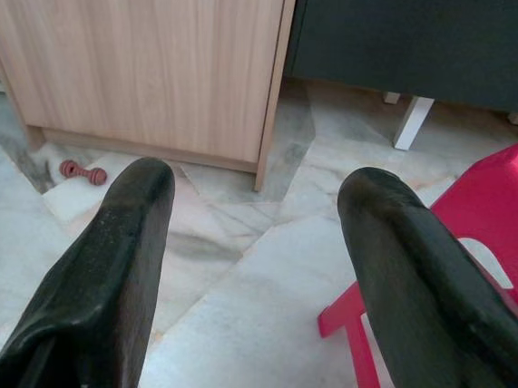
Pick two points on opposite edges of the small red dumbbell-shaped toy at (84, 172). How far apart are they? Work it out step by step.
Actual size ~ 11.1 cm
Edges: (60, 166), (106, 178)
Apparent size = sqrt((106 - 60)**2 + (178 - 166)**2) = 48 px
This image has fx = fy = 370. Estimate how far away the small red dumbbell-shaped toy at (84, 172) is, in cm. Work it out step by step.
Distance = focal length * actual size / apparent size = 370 * 11.1 / 48 = 85.6 cm
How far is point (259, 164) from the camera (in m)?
0.80
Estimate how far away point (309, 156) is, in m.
0.95
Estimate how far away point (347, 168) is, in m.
0.93
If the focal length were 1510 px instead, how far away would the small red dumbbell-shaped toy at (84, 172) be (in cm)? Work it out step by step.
Distance = focal length * actual size / apparent size = 1510 * 11.1 / 48 = 349.2 cm
